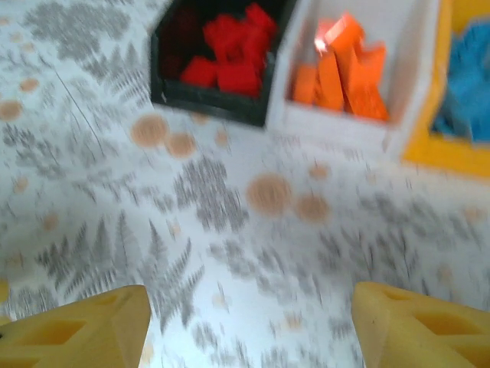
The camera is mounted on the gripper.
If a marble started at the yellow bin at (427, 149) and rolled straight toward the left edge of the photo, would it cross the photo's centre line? Yes
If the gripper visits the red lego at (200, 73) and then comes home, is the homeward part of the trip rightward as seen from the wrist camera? Yes
